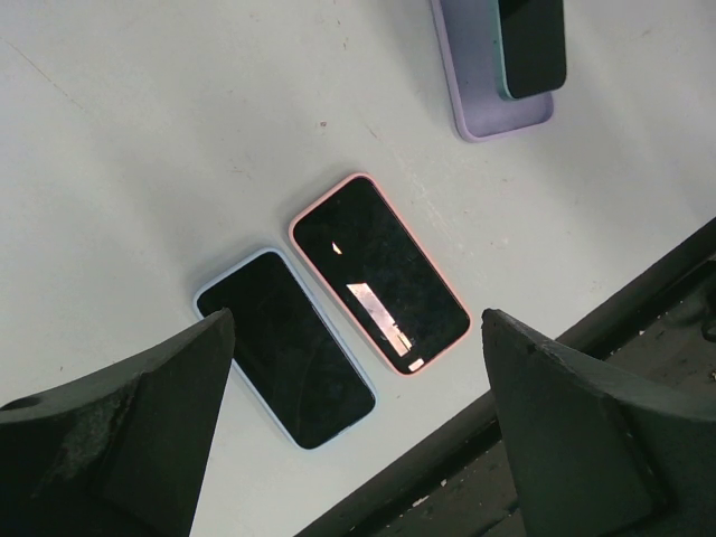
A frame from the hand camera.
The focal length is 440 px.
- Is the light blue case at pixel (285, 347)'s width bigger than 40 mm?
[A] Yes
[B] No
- A
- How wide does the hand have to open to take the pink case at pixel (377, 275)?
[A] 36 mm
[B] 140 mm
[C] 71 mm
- C
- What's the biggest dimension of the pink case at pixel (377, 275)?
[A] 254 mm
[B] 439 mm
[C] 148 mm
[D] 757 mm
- C
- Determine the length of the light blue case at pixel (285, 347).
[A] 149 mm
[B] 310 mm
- A
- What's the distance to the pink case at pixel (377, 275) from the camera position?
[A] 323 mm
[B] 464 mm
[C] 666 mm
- A
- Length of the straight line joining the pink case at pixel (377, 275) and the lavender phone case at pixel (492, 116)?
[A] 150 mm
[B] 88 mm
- A
